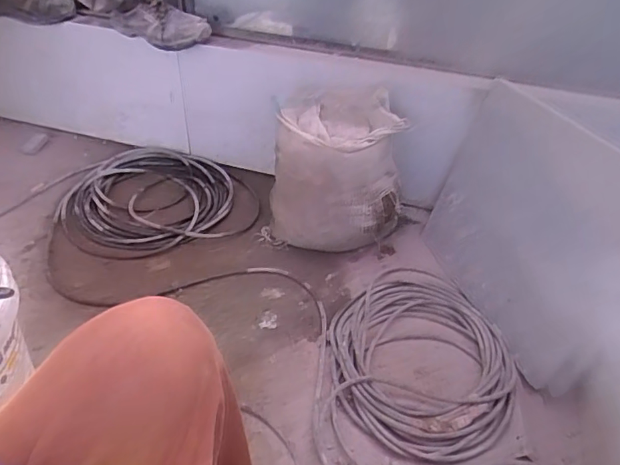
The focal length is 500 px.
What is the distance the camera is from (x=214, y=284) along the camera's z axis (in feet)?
3.609

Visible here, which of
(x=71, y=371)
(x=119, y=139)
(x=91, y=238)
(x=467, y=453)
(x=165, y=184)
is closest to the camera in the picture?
(x=71, y=371)

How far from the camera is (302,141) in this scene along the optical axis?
3.546 ft

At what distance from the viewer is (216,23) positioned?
4.385 feet

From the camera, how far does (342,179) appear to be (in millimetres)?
1078

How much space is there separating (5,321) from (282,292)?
21.78 inches

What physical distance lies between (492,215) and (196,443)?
0.822 m

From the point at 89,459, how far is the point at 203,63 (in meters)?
1.143

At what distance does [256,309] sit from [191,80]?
2.195ft

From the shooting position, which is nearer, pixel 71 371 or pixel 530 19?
pixel 71 371

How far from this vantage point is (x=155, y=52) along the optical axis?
1270mm

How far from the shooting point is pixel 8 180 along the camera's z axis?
4.533ft

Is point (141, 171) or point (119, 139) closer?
point (141, 171)

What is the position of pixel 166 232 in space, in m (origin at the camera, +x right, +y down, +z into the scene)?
(-0.345, -0.001, 1.199)

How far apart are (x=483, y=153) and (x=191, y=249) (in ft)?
2.282

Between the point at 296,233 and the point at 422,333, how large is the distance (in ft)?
1.196

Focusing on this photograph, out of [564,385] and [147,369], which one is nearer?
[147,369]

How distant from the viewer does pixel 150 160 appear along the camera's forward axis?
4.681 feet

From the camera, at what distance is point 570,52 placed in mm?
1321

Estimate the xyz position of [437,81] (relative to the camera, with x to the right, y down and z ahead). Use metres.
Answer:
(0.291, -0.342, 1.138)

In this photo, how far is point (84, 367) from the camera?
1.002 feet

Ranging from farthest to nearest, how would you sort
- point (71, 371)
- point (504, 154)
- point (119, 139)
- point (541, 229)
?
point (119, 139), point (504, 154), point (541, 229), point (71, 371)

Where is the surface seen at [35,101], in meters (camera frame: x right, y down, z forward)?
(-0.860, -0.409, 1.567)
